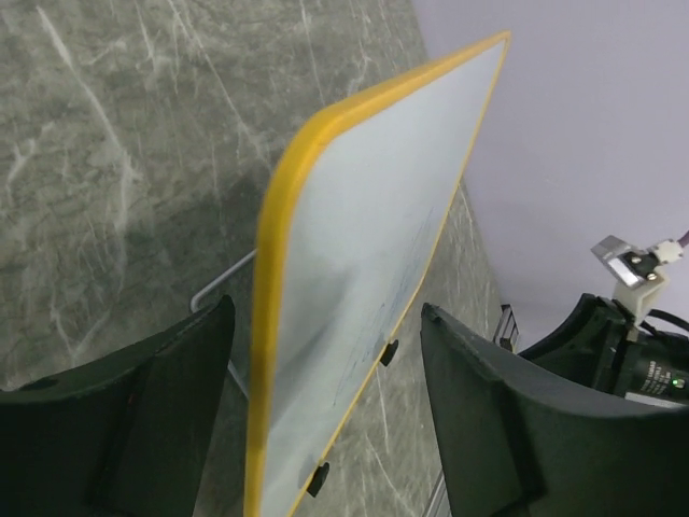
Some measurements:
the spot at column 124, row 99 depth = 0.262 m
camera depth of the spot at column 412, row 279 = 0.397 m
est. distance the spot at column 191, row 169 to the spot at column 512, row 37 = 0.657 m
depth of the spot at column 112, row 113 = 0.255 m
the spot at column 511, row 16 distance from viewpoint = 0.702 m
